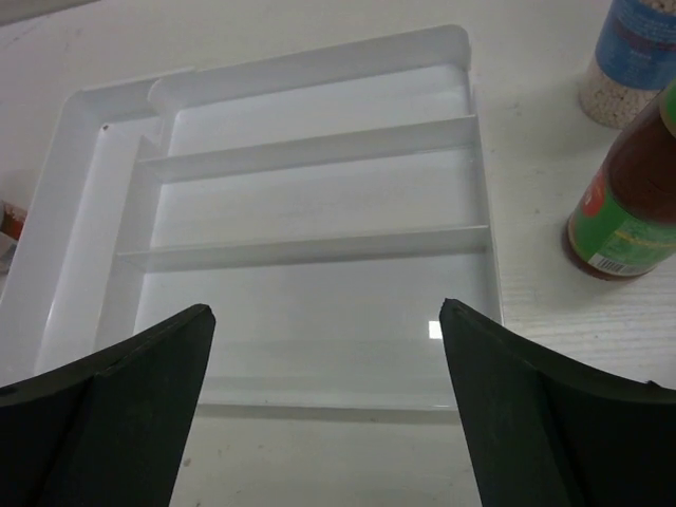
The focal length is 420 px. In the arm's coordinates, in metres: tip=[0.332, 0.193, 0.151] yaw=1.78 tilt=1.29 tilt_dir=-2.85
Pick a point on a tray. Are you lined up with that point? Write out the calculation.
Tray: pixel (317, 254)
Going straight down, the gripper lands at: (389, 365)
Error right in the picture ≈ -0.046 m
Error up in the picture ≈ 0.080 m
Picture right, in the arm's axes = (cos(yaw), sin(yaw)) = (cos(1.78), sin(1.78)) = (-0.208, 0.978)
Picture up, in the arm's axes = (-sin(yaw), cos(yaw)) = (-0.978, -0.208)
Move = error right * picture right + error up * picture up = -0.046 * (-0.208, 0.978) + 0.080 * (-0.978, -0.208) = (-0.069, -0.062) m
Target = tip + move = (0.332, 0.193) + (-0.069, -0.062) = (0.263, 0.131) m
Distance to move = sqrt((-0.069)^2 + (-0.062)^2) = 0.093 m
Lined up (within 0.02 m)? 0.093 >= 0.02, so no
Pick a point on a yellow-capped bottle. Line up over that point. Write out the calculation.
Yellow-capped bottle: pixel (628, 201)
Going straight down, the gripper lands at: (389, 365)
Error right in the picture ≈ 0.122 m
Error up in the picture ≈ 0.049 m
Picture right, in the arm's axes = (cos(yaw), sin(yaw)) = (cos(1.78), sin(1.78)) = (-0.208, 0.978)
Picture up, in the arm's axes = (-sin(yaw), cos(yaw)) = (-0.978, -0.208)
Move = error right * picture right + error up * picture up = 0.122 * (-0.208, 0.978) + 0.049 * (-0.978, -0.208) = (-0.073, 0.109) m
Target = tip + move = (0.332, 0.193) + (-0.073, 0.109) = (0.259, 0.302) m
Distance to move = sqrt((-0.073)^2 + 0.109^2) = 0.131 m
Lined up before the move (within 0.02 m)? 0.131 >= 0.02, so no
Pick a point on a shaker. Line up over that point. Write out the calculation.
Shaker: pixel (634, 53)
Going straight down, the gripper lands at: (389, 365)
Error right in the picture ≈ 0.157 m
Error up in the picture ≈ 0.150 m
Picture right, in the arm's axes = (cos(yaw), sin(yaw)) = (cos(1.78), sin(1.78)) = (-0.208, 0.978)
Picture up, in the arm's axes = (-sin(yaw), cos(yaw)) = (-0.978, -0.208)
Move = error right * picture right + error up * picture up = 0.157 * (-0.208, 0.978) + 0.150 * (-0.978, -0.208) = (-0.179, 0.122) m
Target = tip + move = (0.332, 0.193) + (-0.179, 0.122) = (0.153, 0.315) m
Distance to move = sqrt((-0.179)^2 + 0.122^2) = 0.217 m
Lined up before the move (within 0.02 m)? 0.217 >= 0.02, so no
